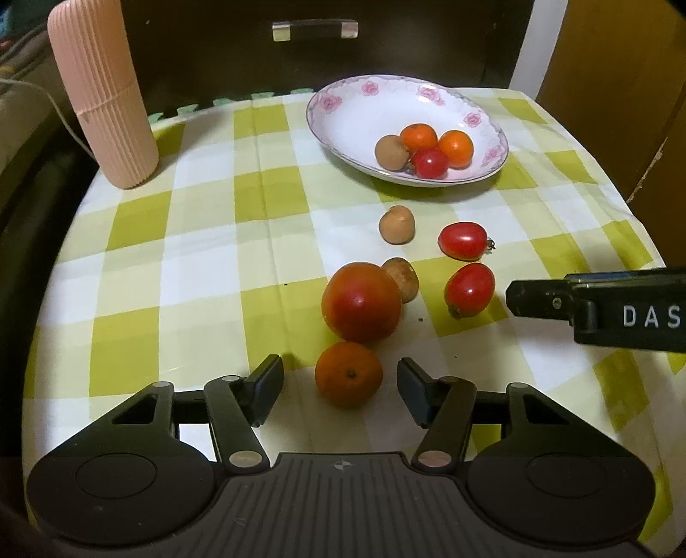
Could you tell me how far apart the spot at pixel (588, 137) and the spot at pixel (203, 339) really are (millimeters)? A rough figure will do. Approximately 947 mm
Depth check: which is nearer the camera, the spot at pixel (512, 394) or the spot at pixel (492, 282)? The spot at pixel (512, 394)
The spot at pixel (588, 137) and the spot at pixel (260, 111): which is further from the camera? The spot at pixel (588, 137)
Estimate how far from the lens the spot at pixel (203, 339) is. I need it in millimeters. A rough figure will do. Approximately 175 mm
Tell me the distance from the viewpoint to the spot at pixel (464, 101). I need it in millimeters. A rough figure will do. Approximately 277 mm
